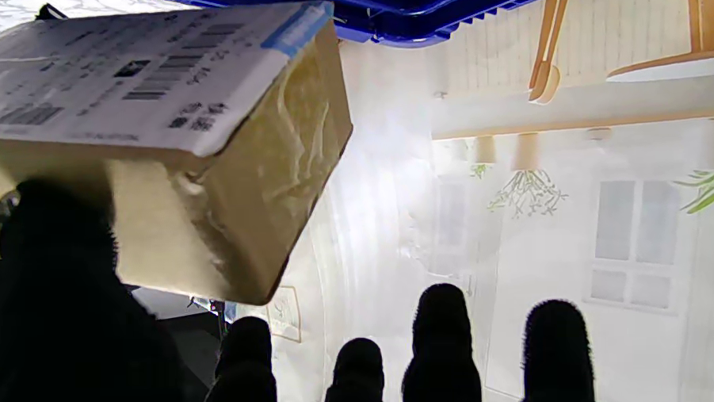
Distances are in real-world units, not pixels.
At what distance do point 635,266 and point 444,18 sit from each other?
39.4cm

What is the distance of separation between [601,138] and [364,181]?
0.349 metres

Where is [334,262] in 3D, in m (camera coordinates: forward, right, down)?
(0.803, -0.042, 0.115)

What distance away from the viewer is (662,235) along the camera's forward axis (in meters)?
0.495

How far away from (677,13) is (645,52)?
0.046 metres

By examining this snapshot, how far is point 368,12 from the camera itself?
0.303 metres

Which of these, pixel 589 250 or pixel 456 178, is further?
pixel 456 178

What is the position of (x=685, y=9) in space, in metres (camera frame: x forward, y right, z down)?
(0.494, 0.357, -0.207)

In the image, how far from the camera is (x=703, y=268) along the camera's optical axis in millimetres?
465

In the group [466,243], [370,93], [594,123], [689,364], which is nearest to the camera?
[689,364]

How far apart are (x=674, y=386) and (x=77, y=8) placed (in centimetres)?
89.9

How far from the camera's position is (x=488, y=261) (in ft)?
2.061

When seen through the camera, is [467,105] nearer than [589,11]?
No

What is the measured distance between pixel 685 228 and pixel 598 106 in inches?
6.85

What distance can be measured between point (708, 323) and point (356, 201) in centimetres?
49.5

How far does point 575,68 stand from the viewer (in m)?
0.561

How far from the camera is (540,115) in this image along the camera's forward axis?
59.2cm

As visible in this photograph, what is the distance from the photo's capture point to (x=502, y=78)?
1.982 feet

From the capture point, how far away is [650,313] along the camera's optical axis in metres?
0.491

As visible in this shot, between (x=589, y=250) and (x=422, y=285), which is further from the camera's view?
(x=422, y=285)

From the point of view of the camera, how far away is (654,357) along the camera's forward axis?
1.574 ft

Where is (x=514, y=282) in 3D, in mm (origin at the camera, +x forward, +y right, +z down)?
(598, 218, 114)

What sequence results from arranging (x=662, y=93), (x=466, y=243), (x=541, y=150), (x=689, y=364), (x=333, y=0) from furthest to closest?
1. (x=466, y=243)
2. (x=541, y=150)
3. (x=662, y=93)
4. (x=689, y=364)
5. (x=333, y=0)
